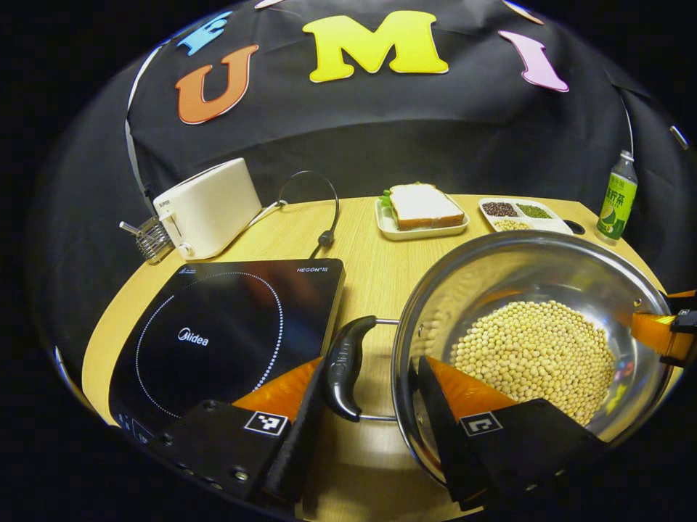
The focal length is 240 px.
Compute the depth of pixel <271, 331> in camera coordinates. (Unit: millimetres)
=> about 170 millimetres
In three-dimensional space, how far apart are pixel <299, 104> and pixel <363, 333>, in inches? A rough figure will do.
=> about 23 inches
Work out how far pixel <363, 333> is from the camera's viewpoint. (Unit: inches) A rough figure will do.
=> about 6 inches
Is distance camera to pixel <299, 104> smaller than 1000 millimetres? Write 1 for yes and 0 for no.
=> 1
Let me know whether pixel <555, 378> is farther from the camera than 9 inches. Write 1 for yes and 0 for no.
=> 0
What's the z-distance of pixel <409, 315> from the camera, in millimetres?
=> about 143 millimetres
